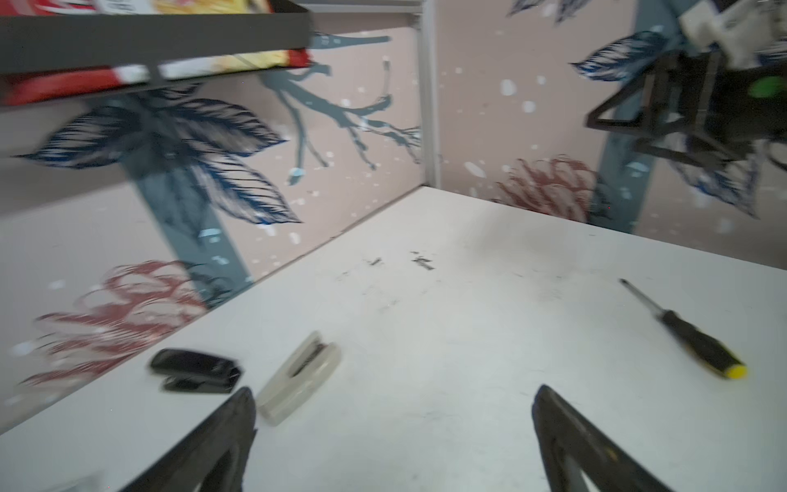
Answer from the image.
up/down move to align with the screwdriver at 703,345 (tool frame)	145 millimetres down.
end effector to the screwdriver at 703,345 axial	158 millimetres.
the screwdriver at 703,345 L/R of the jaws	Right.
